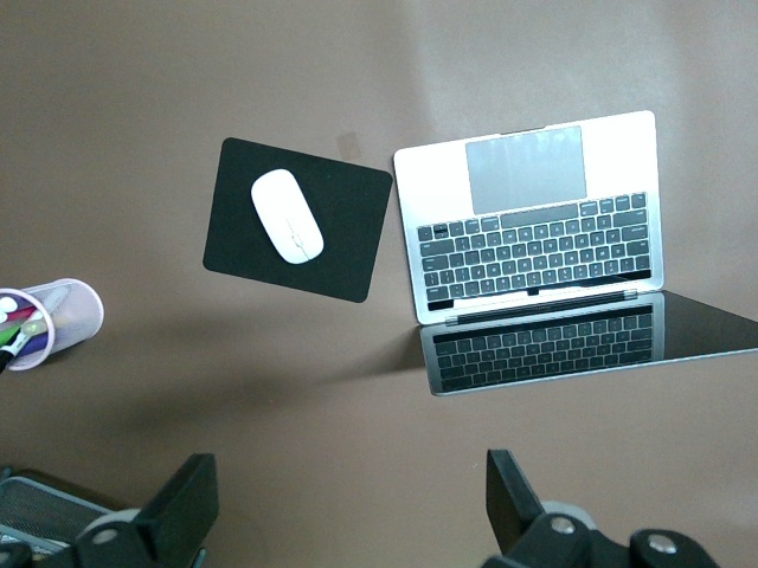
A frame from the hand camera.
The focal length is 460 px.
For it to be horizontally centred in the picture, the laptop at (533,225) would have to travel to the left.
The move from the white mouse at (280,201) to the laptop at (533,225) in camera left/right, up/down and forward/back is 29.7 centimetres right, 2.5 centimetres down and 1.5 centimetres forward.
